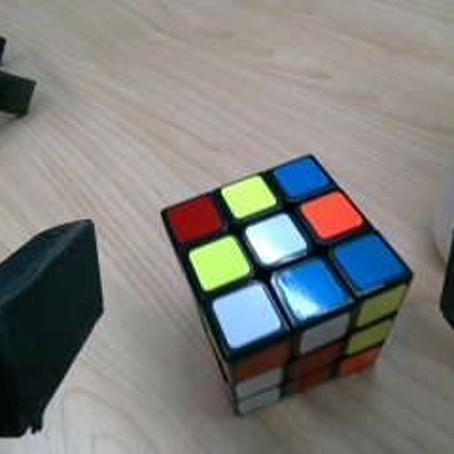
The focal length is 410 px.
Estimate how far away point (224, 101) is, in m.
0.261
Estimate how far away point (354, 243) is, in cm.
11.7
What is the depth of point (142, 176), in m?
0.225
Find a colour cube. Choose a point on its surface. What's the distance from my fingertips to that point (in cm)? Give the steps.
Where the fingertips would meet: at (269, 250), depth ≈ 11.2 cm
Colour cube: at (297, 275), depth ≈ 11.3 cm
Forward = object depth − fingertip depth = 11.3 − 11.2 = 0.1 cm
Right of the fingertips ≈ 0.8 cm
Down from the fingertips ≈ 0.7 cm
Total distance = √(forward² + right² + down²) = √(0.1² + 0.8² + 0.7²) = 1.1 cm
